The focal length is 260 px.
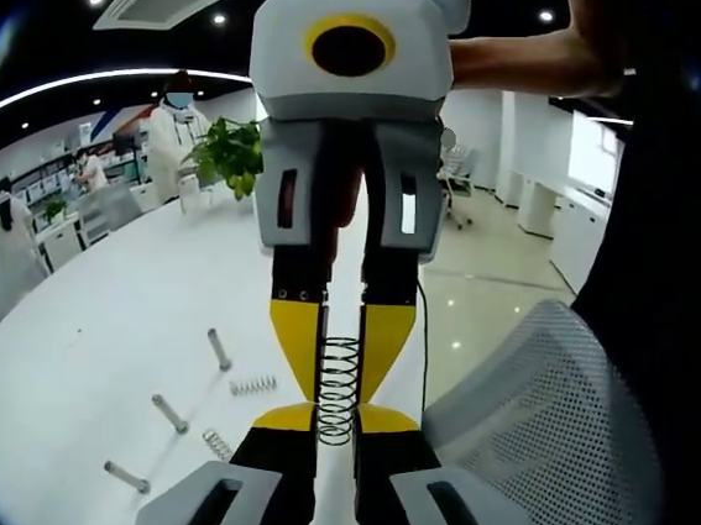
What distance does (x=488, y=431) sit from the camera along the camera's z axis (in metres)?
0.165

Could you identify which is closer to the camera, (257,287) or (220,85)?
(257,287)

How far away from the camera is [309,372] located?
0.101 metres

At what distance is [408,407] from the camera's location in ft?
0.771

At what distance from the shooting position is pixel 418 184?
10.7 cm

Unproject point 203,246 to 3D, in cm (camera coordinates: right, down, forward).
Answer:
(-36.8, -4.7, 58.4)

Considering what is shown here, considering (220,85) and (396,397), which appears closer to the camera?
(396,397)

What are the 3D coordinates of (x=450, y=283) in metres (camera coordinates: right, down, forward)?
(0.828, 0.162, 2.049)

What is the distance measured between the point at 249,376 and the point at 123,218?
98.36 inches

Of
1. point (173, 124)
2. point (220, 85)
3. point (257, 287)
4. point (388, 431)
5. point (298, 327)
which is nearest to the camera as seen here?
point (388, 431)

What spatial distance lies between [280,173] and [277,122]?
1.05 inches

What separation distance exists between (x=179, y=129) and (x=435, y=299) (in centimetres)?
203.0

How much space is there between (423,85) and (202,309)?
0.415 meters

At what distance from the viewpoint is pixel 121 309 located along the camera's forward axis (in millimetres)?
351

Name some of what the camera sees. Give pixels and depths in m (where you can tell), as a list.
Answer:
- spring (338, 390)
- grey mesh chair (532, 409)
- potted plant (229, 156): 0.674 m

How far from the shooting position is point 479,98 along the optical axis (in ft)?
12.972

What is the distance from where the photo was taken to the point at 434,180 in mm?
107

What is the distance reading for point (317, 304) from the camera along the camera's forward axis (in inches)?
4.00
